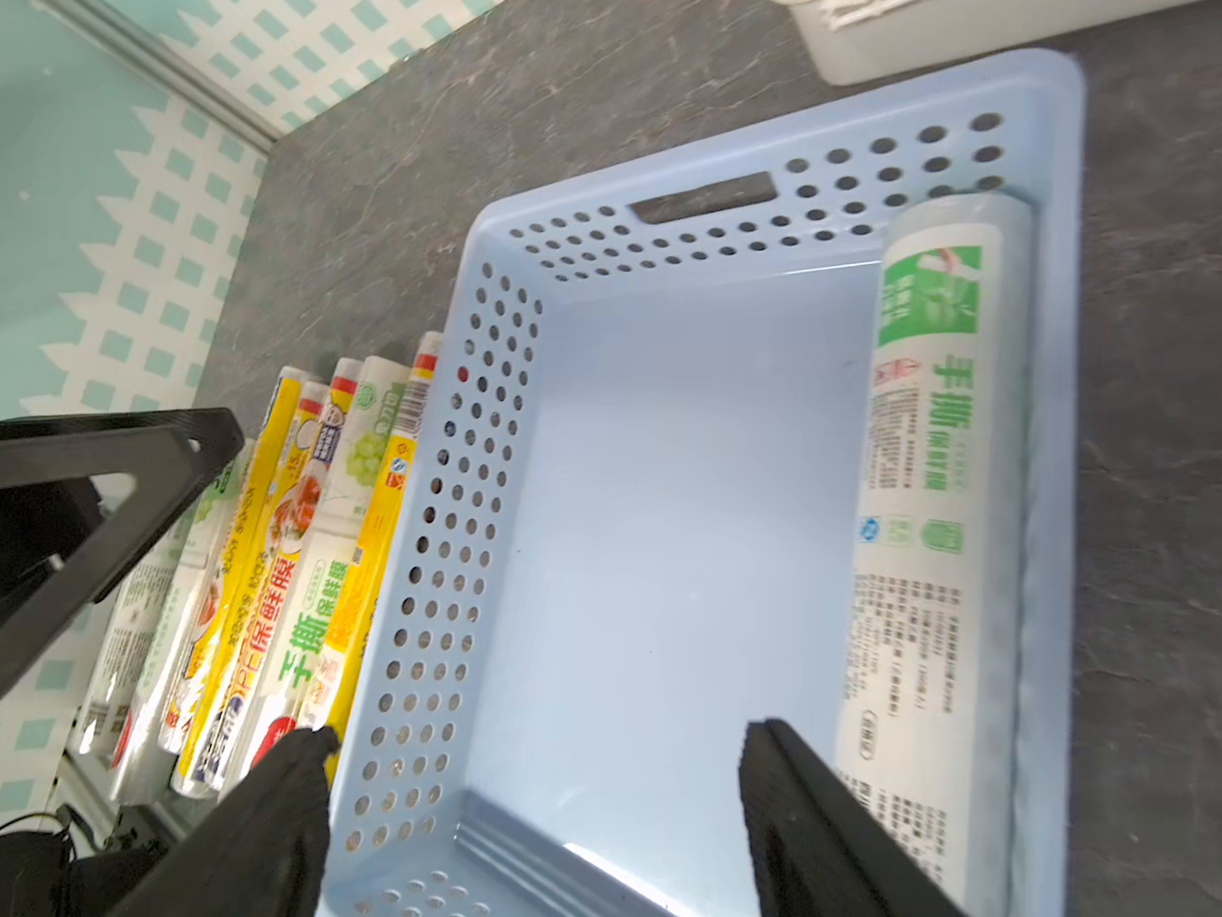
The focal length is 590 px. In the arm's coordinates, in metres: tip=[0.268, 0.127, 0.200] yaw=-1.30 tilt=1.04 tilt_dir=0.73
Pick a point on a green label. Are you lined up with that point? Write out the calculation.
Green label: at (927, 302)
Where the gripper would land, going straight down: (824, 744)
Error right in the picture: about 0.072 m
Error up in the picture: about 0.136 m
Picture right, in the arm's axes = (cos(yaw), sin(yaw)) = (cos(-1.30), sin(-1.30)) = (0.267, -0.964)
Picture up, in the arm's axes = (-sin(yaw), cos(yaw)) = (0.964, 0.267)
Move = error right * picture right + error up * picture up = 0.072 * (0.267, -0.964) + 0.136 * (0.964, 0.267) = (0.150, -0.033) m
Goal = tip + move = (0.268, 0.127) + (0.150, -0.033) = (0.418, 0.094) m
Length of the move = sqrt(0.150^2 + (-0.033)^2) = 0.154 m
Lined up (within 0.02 m)? 0.154 >= 0.02, so no
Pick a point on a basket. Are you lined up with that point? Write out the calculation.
Basket: at (622, 578)
Where the gripper would land, going straight down: (824, 744)
Error right in the picture: about -0.085 m
Error up in the picture: about 0.071 m
Picture right, in the arm's axes = (cos(yaw), sin(yaw)) = (cos(-1.30), sin(-1.30)) = (0.267, -0.964)
Picture up, in the arm's axes = (-sin(yaw), cos(yaw)) = (0.964, 0.267)
Move = error right * picture right + error up * picture up = -0.085 * (0.267, -0.964) + 0.071 * (0.964, 0.267) = (0.046, 0.101) m
Goal = tip + move = (0.268, 0.127) + (0.046, 0.101) = (0.314, 0.228) m
Length of the move = sqrt(0.046^2 + 0.101^2) = 0.111 m
Lined up (within 0.02 m)? 0.111 >= 0.02, so no
